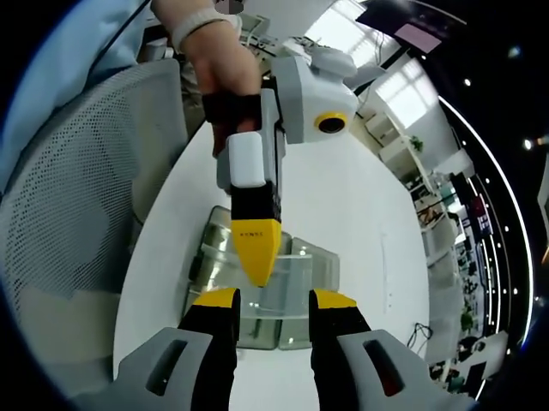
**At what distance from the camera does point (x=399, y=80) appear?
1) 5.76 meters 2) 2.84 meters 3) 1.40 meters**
2

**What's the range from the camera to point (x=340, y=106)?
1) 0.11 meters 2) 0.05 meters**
1

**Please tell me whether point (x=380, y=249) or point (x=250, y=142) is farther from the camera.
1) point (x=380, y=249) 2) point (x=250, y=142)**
1

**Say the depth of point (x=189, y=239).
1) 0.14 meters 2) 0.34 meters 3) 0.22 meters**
3

